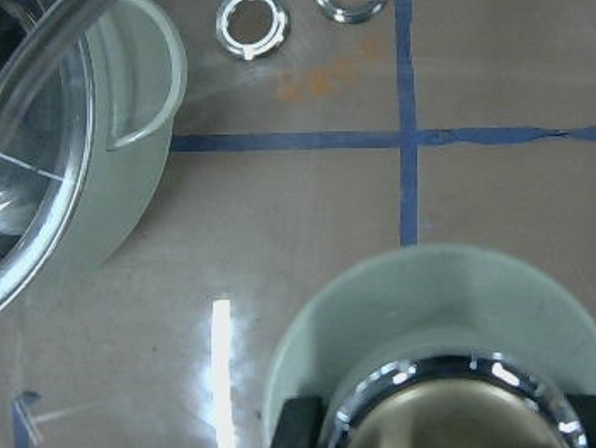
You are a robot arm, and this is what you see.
Q1. Can you tell me whether the spot at [591, 416] or the spot at [210, 375] is closer to the camera?
A1. the spot at [591, 416]

Q2. What's the depth to the spot at [196, 375] (mm)?
A2. 502 millimeters

Q3. From where this photo was taken, how far away is the spot at [87, 159] (mm)?
A3. 353 millimeters

